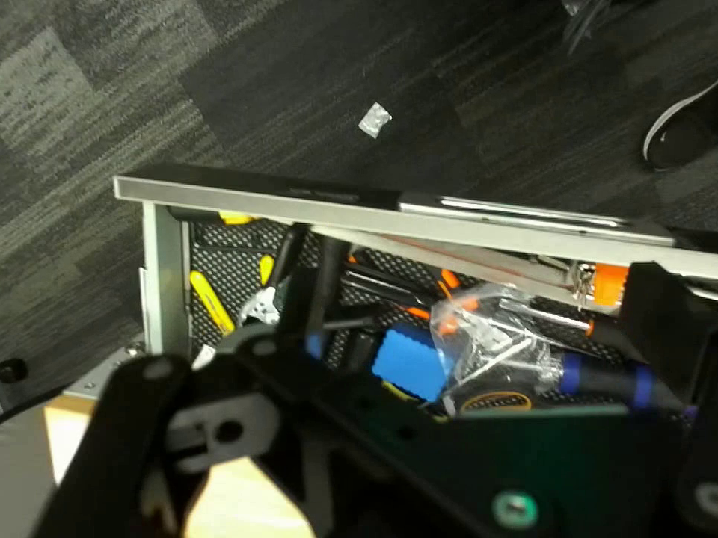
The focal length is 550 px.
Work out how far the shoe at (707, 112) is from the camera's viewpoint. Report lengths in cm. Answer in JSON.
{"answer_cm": 104.1}
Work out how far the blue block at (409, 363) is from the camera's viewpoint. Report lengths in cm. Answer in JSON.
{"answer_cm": 48.8}
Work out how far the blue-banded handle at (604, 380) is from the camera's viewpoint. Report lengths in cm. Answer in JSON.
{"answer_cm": 46.6}
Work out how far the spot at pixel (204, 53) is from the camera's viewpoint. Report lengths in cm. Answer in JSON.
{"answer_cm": 126.7}
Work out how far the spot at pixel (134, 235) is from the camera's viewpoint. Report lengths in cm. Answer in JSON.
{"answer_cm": 142.8}
